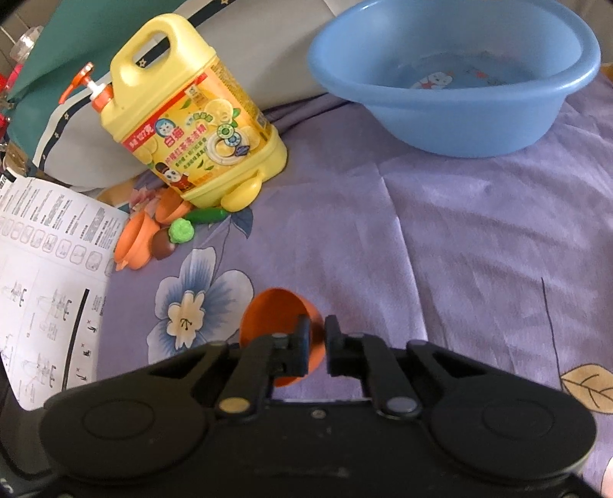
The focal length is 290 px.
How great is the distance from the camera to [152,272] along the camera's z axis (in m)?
0.360

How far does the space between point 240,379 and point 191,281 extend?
10.66 inches

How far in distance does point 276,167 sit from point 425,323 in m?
0.234

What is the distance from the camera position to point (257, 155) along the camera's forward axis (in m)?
0.292

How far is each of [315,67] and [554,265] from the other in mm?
237

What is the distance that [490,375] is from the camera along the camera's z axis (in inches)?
2.37

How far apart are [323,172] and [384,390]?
0.251 meters

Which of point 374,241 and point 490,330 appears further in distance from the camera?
point 374,241

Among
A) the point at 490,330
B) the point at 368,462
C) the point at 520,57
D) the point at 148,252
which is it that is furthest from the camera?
the point at 148,252

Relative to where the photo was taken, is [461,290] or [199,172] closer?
[461,290]

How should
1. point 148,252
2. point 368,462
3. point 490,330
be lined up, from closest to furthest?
1. point 368,462
2. point 490,330
3. point 148,252

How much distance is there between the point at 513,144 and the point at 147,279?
0.462 metres

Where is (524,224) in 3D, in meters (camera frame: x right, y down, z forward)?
(0.148, -0.020, 0.163)

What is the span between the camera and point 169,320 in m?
0.293

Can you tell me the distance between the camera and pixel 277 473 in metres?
0.037

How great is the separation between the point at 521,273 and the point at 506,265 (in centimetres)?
1.2

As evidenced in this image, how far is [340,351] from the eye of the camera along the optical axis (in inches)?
3.82

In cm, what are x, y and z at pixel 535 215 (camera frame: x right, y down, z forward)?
(15.8, -2.7, 16.1)

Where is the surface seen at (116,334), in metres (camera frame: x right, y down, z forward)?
(-0.307, 0.125, 0.342)

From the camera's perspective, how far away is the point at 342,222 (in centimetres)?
24.1

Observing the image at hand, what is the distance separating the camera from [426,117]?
0.551ft

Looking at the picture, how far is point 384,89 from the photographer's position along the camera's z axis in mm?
151

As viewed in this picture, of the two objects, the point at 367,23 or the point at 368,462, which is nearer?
the point at 368,462
